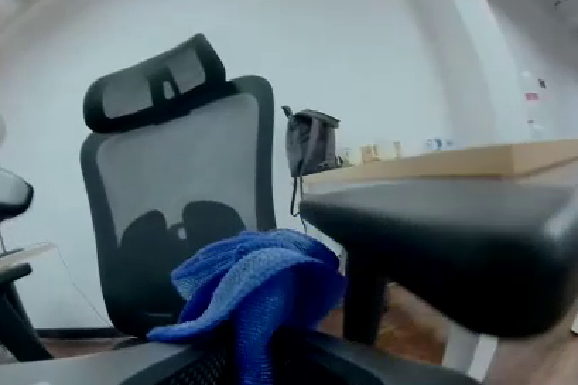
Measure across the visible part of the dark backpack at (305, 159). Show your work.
Actual size: about 21.0 cm
Edge pixels: (288, 161), (337, 157)
Size in pixels = sqrt((337 - 288)^2 + (161 - 157)^2) = 49 px
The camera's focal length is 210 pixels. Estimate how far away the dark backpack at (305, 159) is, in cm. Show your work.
Distance from the camera = focal length * actual size / size in pixels = 210 * 21.0 / 49 = 90.0 cm
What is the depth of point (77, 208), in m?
1.012
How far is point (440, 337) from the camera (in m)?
0.685
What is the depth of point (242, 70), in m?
0.918
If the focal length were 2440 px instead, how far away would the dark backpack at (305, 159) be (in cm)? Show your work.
Distance from the camera = focal length * actual size / size in pixels = 2440 * 21.0 / 49 = 1045.7 cm
